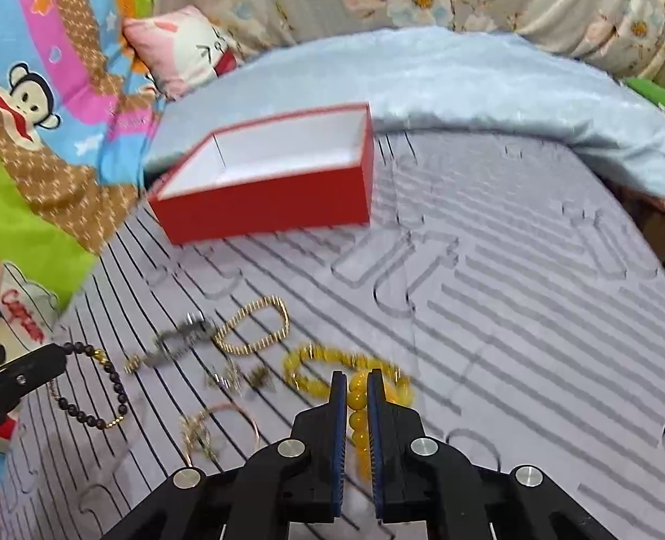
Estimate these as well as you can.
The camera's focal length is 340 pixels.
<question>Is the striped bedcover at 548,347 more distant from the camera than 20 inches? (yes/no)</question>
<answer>no</answer>
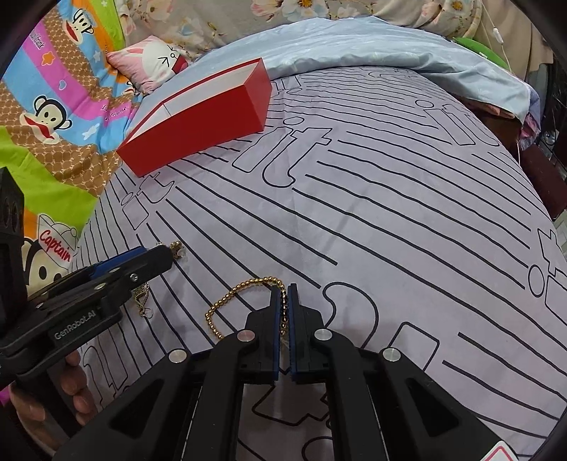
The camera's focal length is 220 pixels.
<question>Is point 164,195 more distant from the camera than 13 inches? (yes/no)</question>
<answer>no</answer>
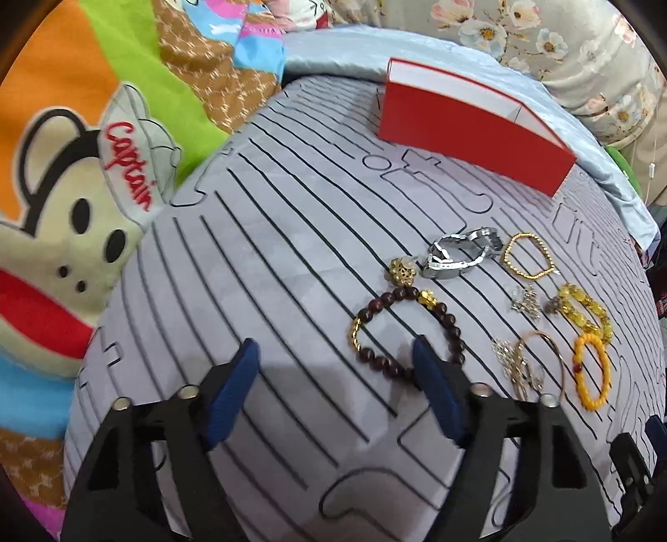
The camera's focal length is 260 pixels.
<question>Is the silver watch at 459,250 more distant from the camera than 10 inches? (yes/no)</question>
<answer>no</answer>
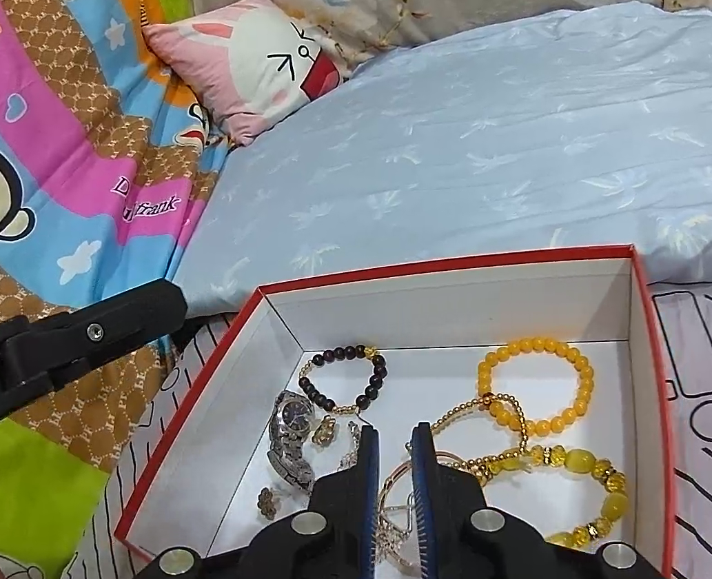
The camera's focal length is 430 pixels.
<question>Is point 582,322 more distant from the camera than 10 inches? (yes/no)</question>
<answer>no</answer>
